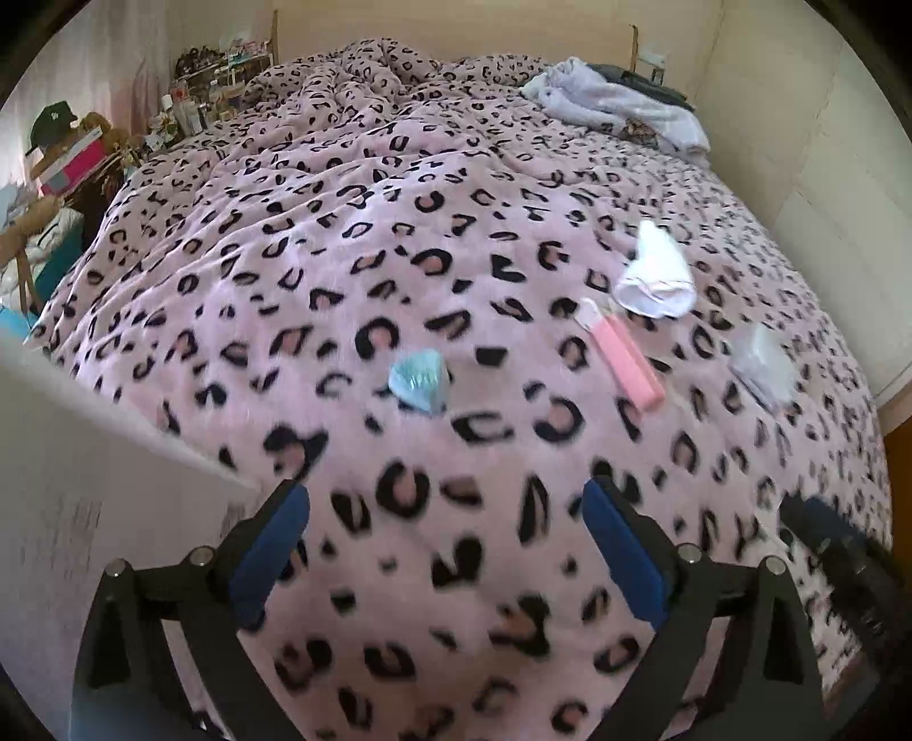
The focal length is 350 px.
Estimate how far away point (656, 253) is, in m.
0.279
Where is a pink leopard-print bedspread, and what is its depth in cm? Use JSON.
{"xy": [399, 240], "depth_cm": 31.5}
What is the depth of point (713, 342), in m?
0.275
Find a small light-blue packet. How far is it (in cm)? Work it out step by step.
Position in the image: (418, 381)
Edges: (389, 372), (450, 385)
Size in pixels = sqrt((450 - 389)**2 + (385 - 372)**2) = 62 px
Actual size ~ 4.2 cm
Depth = focal length * actual size / size in pixels = 350 * 4.2 / 62 = 23.7 cm
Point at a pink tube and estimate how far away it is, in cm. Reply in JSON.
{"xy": [625, 359], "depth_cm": 23.9}
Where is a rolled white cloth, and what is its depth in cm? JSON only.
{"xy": [655, 274], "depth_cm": 26.8}
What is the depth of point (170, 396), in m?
0.221
